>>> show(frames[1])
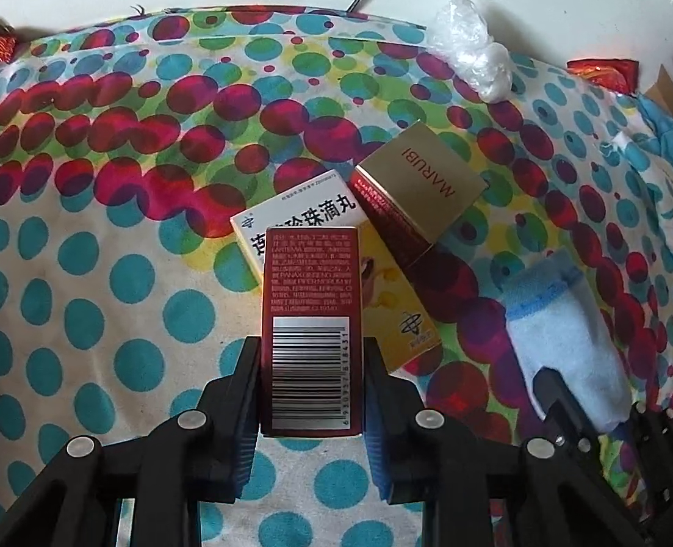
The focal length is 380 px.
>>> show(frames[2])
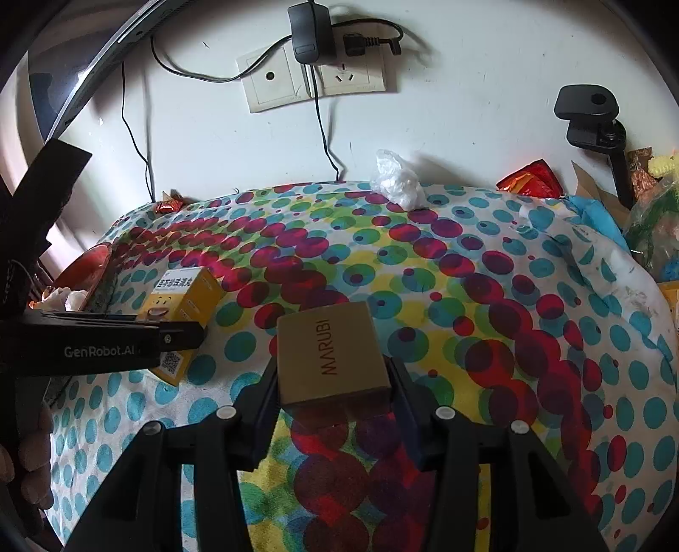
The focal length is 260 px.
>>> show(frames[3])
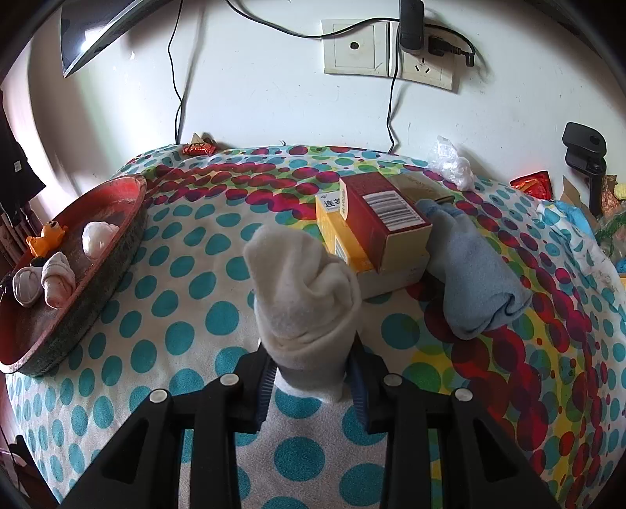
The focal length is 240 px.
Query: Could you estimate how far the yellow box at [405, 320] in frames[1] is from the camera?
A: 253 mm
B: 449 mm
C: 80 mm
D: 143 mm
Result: D
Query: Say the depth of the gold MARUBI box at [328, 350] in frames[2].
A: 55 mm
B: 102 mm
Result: B
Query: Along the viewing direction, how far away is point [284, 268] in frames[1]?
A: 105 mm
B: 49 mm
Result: A
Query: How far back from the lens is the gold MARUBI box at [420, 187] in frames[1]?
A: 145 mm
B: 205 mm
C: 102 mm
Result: A
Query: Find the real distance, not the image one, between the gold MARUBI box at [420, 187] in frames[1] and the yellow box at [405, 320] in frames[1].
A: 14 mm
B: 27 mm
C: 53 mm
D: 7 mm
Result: C
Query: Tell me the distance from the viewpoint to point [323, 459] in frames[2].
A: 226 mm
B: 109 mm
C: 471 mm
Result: B
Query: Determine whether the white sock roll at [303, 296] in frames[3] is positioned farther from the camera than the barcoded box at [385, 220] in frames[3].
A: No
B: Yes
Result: A
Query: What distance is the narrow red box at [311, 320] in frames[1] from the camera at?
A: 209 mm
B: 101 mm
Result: B
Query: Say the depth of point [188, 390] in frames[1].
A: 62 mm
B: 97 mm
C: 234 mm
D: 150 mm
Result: D
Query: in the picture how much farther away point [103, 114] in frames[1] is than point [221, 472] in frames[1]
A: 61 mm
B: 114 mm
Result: B
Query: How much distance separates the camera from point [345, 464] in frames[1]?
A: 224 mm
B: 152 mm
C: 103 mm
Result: B
